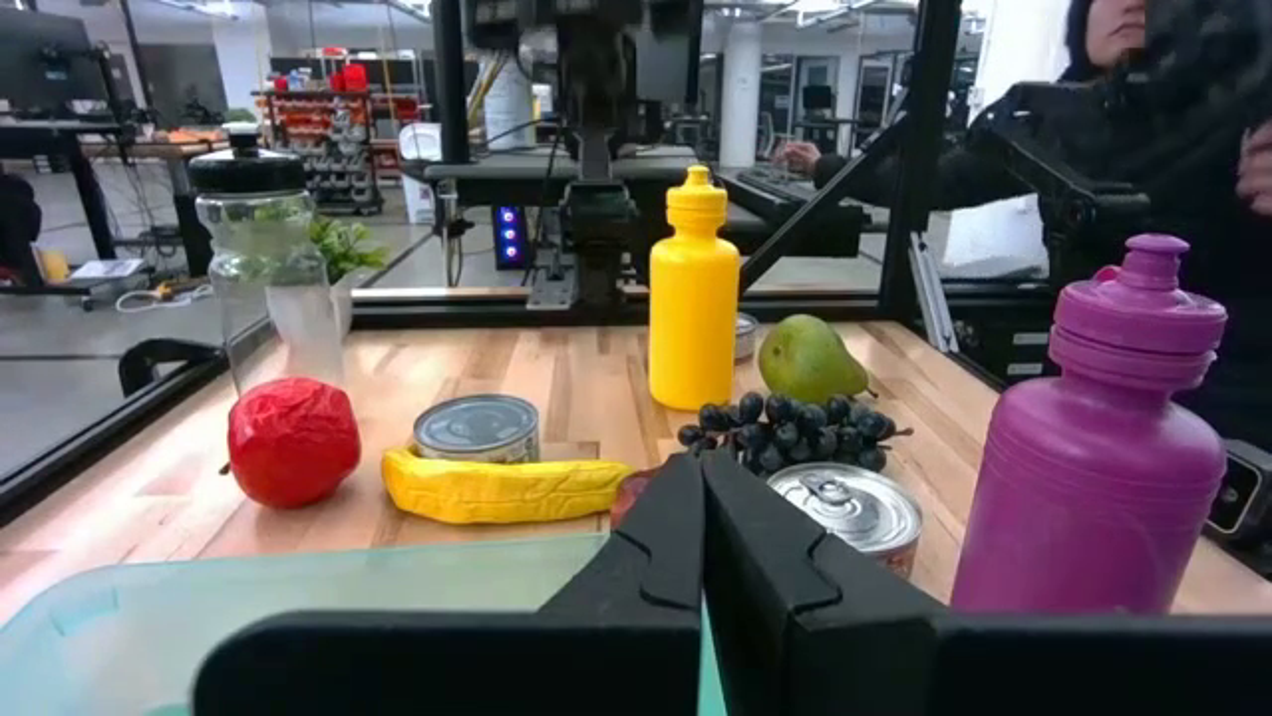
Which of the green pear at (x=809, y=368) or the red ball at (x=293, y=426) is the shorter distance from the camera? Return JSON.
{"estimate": "red ball"}
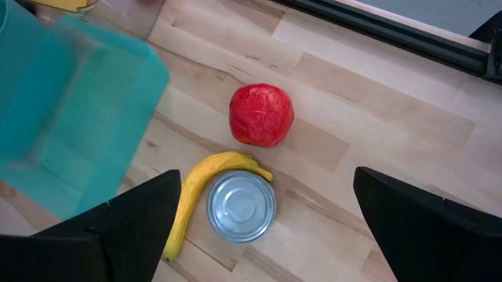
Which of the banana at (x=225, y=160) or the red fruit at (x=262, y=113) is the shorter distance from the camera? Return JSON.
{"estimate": "red fruit"}
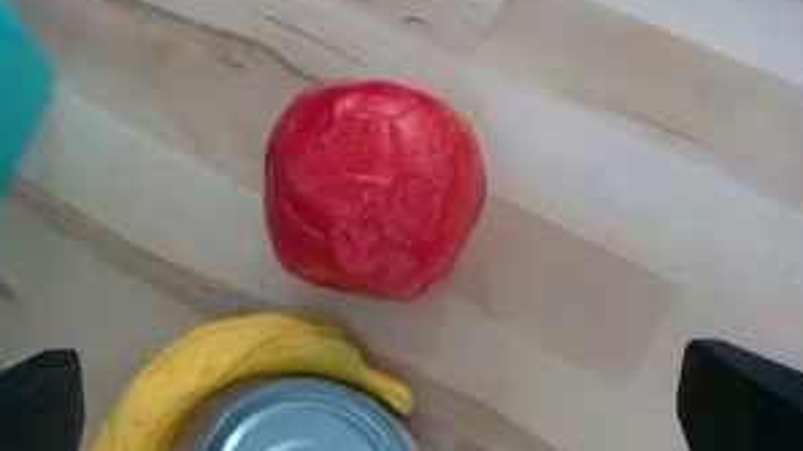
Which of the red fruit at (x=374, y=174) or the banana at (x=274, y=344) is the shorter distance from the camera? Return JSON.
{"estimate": "red fruit"}
